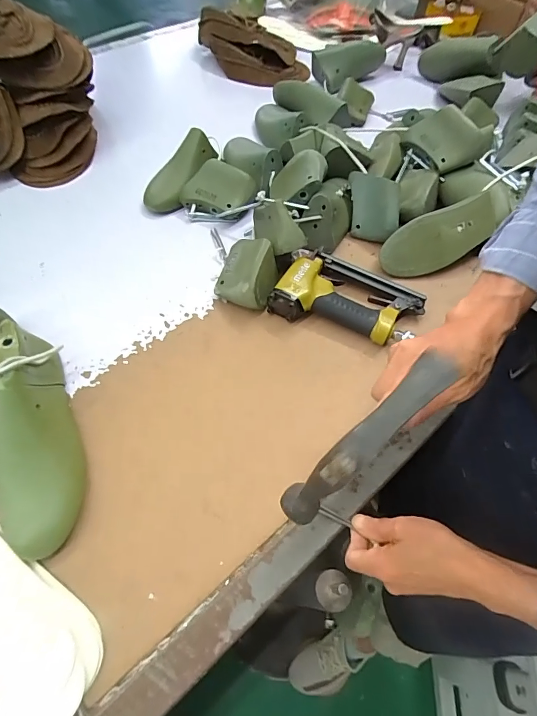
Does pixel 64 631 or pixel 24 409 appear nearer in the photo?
pixel 64 631

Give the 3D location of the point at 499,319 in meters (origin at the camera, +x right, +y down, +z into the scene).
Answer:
(0.201, -0.034, 0.340)

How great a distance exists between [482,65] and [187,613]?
3.927 feet

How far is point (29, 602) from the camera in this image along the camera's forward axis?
1.179ft

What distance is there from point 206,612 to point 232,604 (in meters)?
0.026

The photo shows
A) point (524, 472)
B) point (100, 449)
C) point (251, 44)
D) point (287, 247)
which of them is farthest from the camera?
point (251, 44)

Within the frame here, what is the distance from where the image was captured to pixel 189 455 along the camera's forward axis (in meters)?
0.456

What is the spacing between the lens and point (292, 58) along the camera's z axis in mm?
971

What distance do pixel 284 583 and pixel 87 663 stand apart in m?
0.186

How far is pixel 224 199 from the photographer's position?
63.9 centimetres

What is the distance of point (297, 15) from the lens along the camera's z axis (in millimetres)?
1031

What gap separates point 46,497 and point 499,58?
118.4cm

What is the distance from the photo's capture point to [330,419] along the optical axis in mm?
470

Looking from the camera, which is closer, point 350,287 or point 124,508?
point 124,508

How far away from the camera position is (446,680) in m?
0.855

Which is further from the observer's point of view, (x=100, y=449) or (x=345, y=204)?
(x=345, y=204)

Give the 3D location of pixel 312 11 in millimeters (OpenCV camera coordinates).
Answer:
(120, -940, 1019)

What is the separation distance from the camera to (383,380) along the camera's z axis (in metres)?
0.338

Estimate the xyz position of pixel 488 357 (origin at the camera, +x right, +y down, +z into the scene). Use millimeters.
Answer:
(186, -1, 333)

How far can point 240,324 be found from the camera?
1.820ft

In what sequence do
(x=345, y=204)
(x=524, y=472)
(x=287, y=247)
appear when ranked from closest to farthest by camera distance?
(x=524, y=472), (x=287, y=247), (x=345, y=204)

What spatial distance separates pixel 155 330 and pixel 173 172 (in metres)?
0.314

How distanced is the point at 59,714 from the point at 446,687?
0.860 meters
